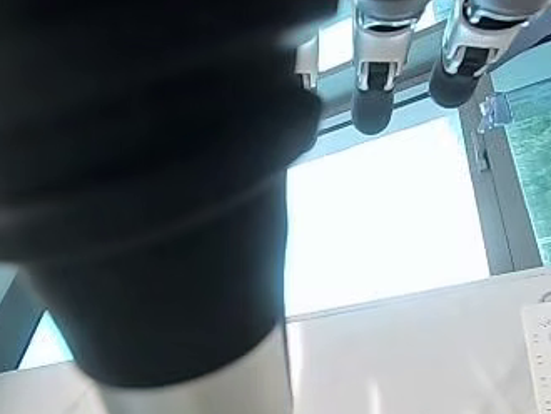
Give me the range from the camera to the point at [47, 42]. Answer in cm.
4.5 cm
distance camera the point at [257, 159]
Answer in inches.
2.2 in
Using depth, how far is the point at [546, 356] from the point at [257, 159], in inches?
37.0 in
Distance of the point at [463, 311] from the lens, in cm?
95.7 cm
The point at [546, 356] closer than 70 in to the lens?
yes
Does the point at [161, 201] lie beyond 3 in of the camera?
no
